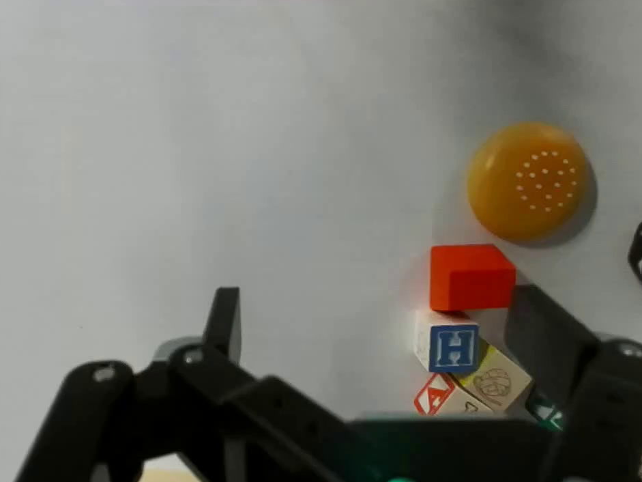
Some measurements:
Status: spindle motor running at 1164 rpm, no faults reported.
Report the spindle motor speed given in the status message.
1164 rpm
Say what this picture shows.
A black gripper is positioned over a pale surface with several small blocks and a round orange-yellow object on it.
Point (388,427) and point (174,330): which of them is farther from the lens? Use a full sentence.
Ranking point (388,427) and point (174,330) by depth, the farther comes out as point (174,330).
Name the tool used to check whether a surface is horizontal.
A spirit level
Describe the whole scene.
A pale, mostly empty surface fills the view, with a black gripper reaching in from the bottom. Near its right finger are a plain red block and some lettered wooden blocks, one showing a blue H. Above them sits a rounded orange-yellow object with white dots, and part of a dark object shows at the right edge.
Find the distance between the red cube at (473,278) and point (113,51). Report lengths in cm. Use a full sentence.
The 3D distance between the red cube at (473,278) and point (113,51) comes to 23.8 cm.
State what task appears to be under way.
Picking up or sorting toy blocks
If I'm looking through this camera, how far away is the red cube at (473,278)? Report lengths in cm. Use a full sentence.
The distance from the camera to the red cube at (473,278) comes out to 28.5 cm.
